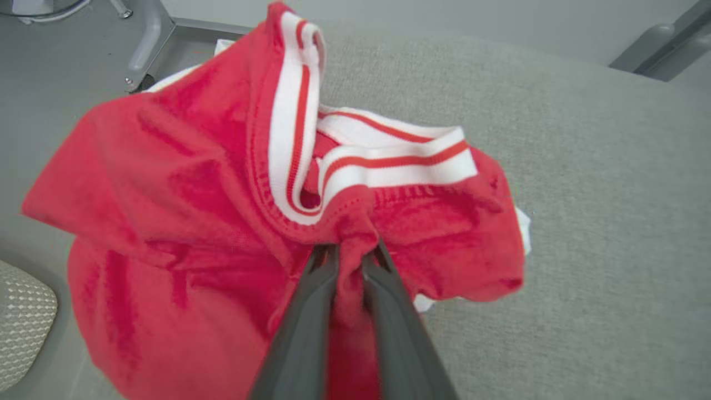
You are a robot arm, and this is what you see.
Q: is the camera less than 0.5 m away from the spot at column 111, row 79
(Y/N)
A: N
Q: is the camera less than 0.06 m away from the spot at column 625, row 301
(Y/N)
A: N
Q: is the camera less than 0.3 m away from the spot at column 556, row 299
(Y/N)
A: Y
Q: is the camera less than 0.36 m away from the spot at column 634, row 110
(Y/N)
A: Y
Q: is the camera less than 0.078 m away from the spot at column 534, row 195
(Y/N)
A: N
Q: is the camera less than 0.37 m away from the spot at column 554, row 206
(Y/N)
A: Y
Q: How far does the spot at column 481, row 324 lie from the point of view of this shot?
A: 0.140 m
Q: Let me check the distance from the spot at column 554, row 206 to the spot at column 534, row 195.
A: 0.014 m
